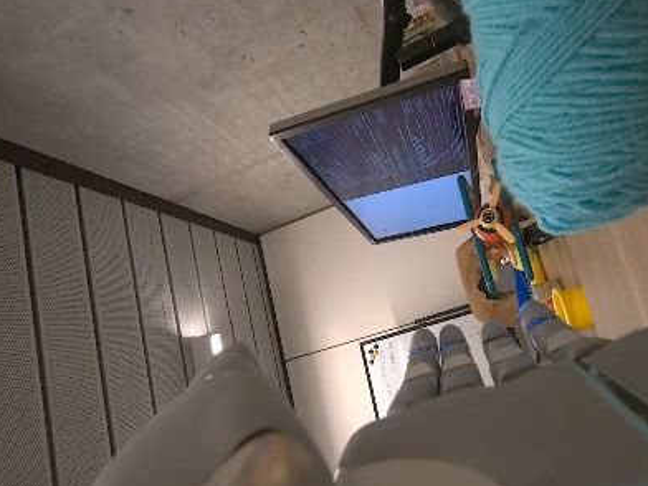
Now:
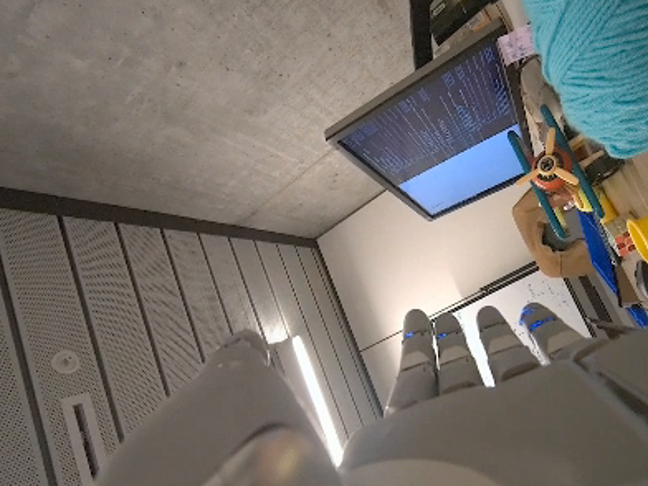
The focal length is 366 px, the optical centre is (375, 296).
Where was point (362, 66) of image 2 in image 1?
[333, 74]
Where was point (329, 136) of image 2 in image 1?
[274, 131]
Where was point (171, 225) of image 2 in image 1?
[89, 184]
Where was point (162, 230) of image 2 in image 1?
[77, 187]
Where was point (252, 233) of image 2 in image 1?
[186, 214]
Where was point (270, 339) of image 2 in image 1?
[187, 332]
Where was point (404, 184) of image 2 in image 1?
[350, 202]
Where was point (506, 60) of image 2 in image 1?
[466, 105]
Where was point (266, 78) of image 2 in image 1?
[227, 56]
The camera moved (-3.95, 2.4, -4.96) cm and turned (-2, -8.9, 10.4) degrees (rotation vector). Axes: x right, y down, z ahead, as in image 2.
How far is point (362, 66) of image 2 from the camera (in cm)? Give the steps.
In image 1: (333, 74)
Lens distortion: small, but non-square pixels can throw off triangulation
Estimated depth ≈ 147.4 cm
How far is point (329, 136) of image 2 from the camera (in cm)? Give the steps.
In image 1: (274, 131)
Lens distortion: small, but non-square pixels can throw off triangulation
Estimated depth ≈ 75.1 cm
